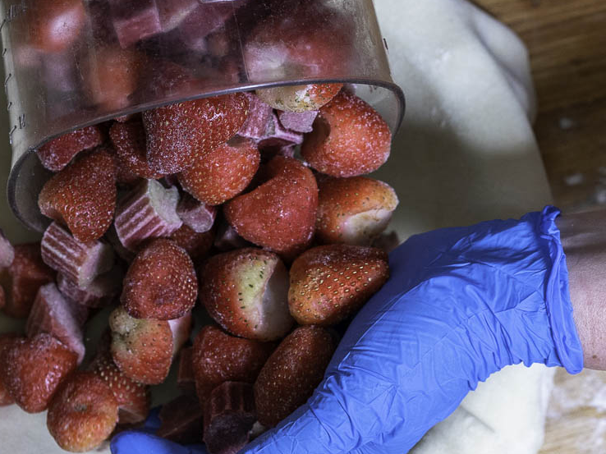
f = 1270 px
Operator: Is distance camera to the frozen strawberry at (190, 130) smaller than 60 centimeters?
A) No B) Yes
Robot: B
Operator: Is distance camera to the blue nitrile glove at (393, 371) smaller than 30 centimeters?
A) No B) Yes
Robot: A
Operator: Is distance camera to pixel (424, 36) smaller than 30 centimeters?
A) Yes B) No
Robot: B
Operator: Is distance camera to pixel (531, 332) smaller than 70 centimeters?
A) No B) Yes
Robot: B
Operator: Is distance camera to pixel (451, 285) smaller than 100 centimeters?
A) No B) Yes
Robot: B
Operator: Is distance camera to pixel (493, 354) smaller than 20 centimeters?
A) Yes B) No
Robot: B
